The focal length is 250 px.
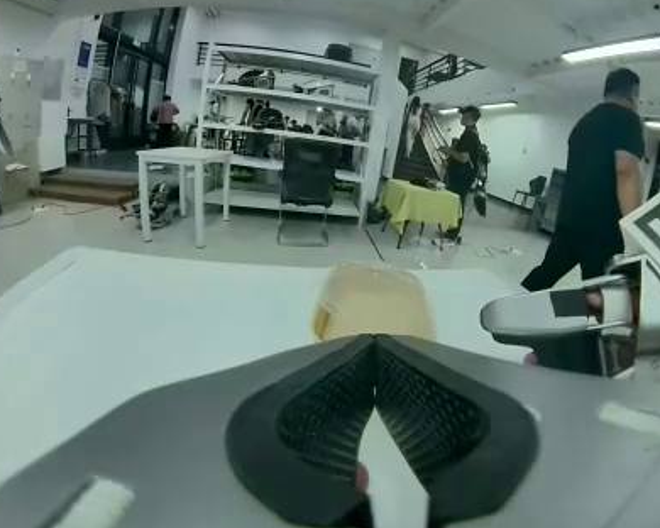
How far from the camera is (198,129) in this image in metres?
2.40

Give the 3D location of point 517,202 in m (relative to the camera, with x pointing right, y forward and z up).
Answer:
(3.885, 4.325, 1.179)

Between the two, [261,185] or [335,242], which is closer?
[335,242]

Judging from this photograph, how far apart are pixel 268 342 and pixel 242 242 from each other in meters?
2.19

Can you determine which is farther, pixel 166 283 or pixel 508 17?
pixel 508 17

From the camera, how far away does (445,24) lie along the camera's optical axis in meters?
2.25

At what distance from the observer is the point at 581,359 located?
121 mm

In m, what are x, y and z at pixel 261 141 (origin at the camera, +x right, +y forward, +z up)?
(-1.111, 3.644, 1.839)

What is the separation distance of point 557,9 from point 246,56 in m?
3.50

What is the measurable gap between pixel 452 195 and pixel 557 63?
116.68 inches

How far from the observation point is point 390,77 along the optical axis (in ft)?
8.77

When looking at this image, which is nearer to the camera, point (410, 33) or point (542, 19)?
point (542, 19)

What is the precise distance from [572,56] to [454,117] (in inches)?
138.98

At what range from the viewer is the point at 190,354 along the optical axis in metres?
0.26

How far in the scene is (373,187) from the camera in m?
3.21

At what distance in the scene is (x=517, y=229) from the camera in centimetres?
395.6

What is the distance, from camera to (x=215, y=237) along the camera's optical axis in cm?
235.1
